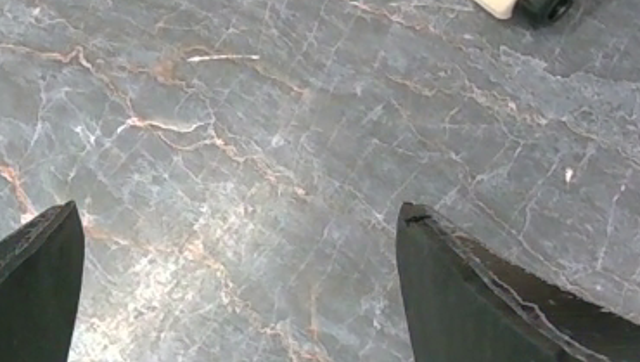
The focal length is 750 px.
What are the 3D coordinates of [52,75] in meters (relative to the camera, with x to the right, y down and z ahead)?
(-0.129, -0.051, 0.347)

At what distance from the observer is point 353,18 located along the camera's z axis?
0.336 m

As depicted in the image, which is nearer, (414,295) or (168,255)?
(414,295)

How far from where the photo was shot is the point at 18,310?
104 millimetres

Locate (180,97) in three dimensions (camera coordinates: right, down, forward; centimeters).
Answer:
(-6.4, -3.8, 33.7)

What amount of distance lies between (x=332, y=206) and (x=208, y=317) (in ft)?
0.228

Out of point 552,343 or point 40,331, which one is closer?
point 552,343

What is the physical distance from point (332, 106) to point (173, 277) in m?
0.101

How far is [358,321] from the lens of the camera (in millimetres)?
306

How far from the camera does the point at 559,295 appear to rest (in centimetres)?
10.1

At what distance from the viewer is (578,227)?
304 millimetres

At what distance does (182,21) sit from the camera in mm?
346

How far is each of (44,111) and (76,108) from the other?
1.7 centimetres

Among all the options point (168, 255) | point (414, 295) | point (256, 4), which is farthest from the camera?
point (256, 4)

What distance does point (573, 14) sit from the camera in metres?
0.324

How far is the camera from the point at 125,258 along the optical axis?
0.323m

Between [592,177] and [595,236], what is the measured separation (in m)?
0.023

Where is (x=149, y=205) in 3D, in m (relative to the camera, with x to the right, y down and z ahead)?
(-0.076, 0.011, 0.327)

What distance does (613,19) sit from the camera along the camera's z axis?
322 mm

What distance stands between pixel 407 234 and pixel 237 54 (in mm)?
213

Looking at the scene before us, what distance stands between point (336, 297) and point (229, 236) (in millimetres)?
52

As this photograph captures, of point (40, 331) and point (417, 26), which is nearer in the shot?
point (40, 331)

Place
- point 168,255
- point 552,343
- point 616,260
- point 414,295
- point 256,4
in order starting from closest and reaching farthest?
point 552,343, point 414,295, point 616,260, point 168,255, point 256,4
